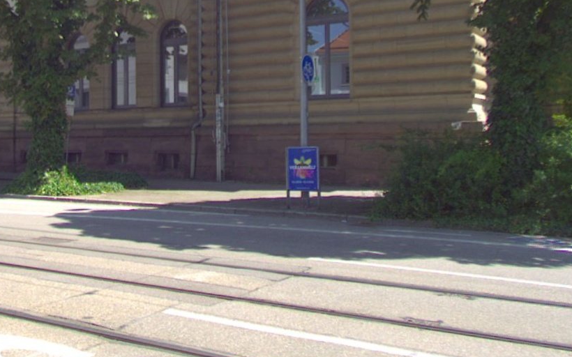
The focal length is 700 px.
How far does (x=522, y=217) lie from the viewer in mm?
12784

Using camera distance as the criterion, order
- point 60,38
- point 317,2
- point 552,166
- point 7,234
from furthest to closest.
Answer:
point 317,2 > point 60,38 > point 552,166 > point 7,234

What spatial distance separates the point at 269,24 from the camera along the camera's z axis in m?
21.2

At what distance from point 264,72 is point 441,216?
9652 millimetres

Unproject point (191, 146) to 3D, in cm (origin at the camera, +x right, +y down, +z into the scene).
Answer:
(-307, -101, 2258)

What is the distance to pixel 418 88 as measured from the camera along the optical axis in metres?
19.5

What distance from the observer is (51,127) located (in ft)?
60.3

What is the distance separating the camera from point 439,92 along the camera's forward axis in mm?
19340

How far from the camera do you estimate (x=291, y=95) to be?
21.1m

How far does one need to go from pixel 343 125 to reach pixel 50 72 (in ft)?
27.3

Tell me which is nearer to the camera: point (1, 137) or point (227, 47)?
point (227, 47)

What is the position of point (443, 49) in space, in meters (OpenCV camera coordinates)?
(4.02, -3.30, 19.30)

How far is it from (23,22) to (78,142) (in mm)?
7126

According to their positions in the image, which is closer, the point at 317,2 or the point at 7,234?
the point at 7,234

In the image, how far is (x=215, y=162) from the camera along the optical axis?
2217cm

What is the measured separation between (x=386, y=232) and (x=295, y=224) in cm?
180

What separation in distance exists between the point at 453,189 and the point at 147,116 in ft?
43.9

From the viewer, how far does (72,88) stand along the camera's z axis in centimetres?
2057

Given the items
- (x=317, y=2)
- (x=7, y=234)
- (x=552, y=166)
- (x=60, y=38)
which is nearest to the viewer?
(x=7, y=234)

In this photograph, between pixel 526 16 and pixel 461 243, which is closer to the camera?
pixel 461 243

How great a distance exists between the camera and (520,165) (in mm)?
13302

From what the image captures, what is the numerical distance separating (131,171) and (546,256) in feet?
54.4

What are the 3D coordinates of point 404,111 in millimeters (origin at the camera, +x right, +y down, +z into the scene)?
(3107, -1777, 19774)
